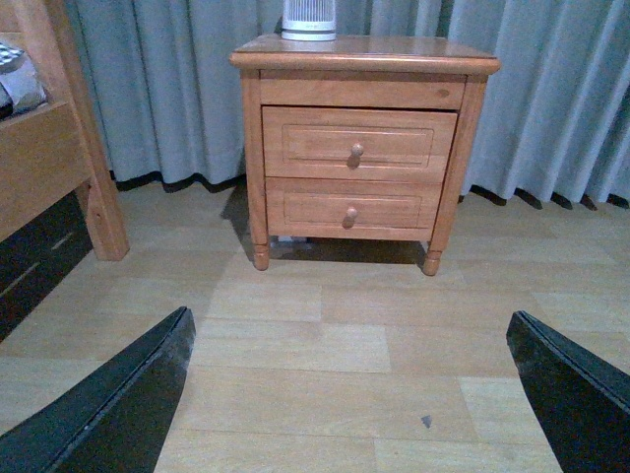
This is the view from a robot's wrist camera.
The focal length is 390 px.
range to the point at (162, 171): 116.2 cm
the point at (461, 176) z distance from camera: 78.3 cm
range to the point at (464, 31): 93.9 cm
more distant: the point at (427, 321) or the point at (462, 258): the point at (462, 258)
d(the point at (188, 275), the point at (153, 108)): 48.1 cm
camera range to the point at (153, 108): 106.7 cm
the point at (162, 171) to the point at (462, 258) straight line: 88.4 cm
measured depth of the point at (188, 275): 94.0 cm
